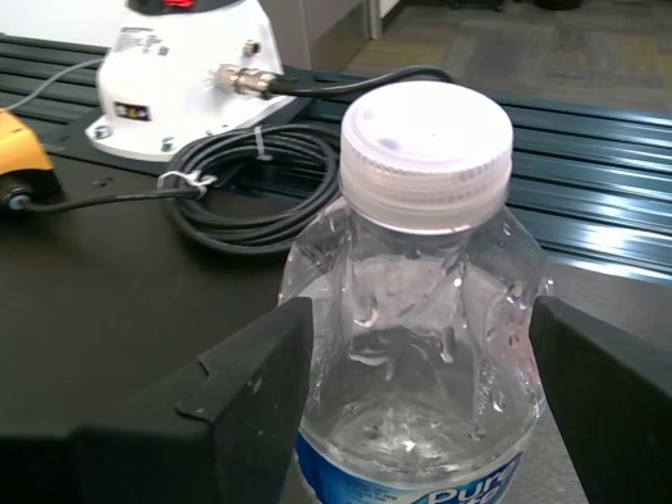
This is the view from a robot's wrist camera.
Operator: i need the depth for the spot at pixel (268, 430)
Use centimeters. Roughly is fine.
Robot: 8 cm.
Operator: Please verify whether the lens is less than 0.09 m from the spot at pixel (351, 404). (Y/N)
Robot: N.
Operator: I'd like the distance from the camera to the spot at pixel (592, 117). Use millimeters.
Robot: 473 mm.
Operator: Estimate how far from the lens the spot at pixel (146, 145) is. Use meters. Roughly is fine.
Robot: 0.46 m.
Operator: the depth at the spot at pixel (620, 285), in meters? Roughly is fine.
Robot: 0.30 m.
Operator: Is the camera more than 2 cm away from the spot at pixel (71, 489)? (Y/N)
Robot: Y.
